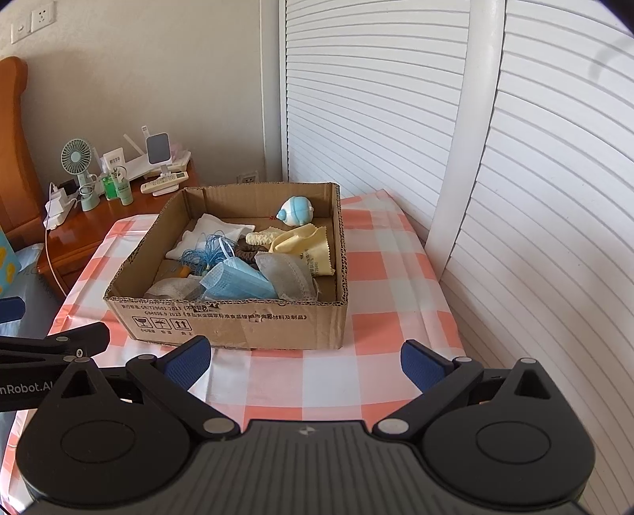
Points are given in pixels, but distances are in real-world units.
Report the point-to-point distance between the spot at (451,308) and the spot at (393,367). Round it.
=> Around 21 centimetres
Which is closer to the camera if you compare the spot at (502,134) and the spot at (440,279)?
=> The spot at (502,134)
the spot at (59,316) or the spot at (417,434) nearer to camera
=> The spot at (417,434)
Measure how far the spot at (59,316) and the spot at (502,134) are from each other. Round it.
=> Around 65 centimetres
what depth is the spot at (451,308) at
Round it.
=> Around 44 centimetres
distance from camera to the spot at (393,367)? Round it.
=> Around 29 centimetres
